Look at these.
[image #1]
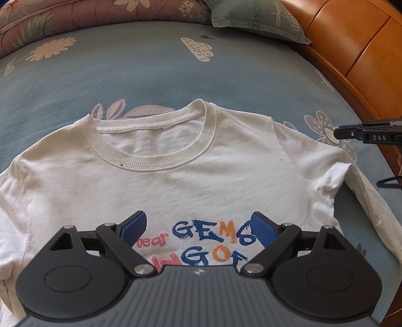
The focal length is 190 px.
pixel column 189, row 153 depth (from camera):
8 inches.
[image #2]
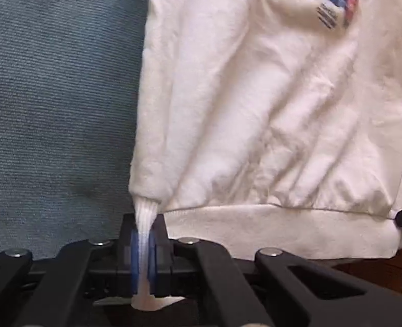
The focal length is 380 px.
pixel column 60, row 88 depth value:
5 inches.
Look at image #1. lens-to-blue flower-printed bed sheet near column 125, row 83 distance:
10 inches.
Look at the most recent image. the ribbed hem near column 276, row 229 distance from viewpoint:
8 inches.
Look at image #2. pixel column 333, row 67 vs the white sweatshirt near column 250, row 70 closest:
The white sweatshirt near column 250, row 70.
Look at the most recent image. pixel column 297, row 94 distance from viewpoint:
8 inches.
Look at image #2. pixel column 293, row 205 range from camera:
8 inches.
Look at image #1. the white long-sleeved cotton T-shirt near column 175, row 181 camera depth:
8 inches.
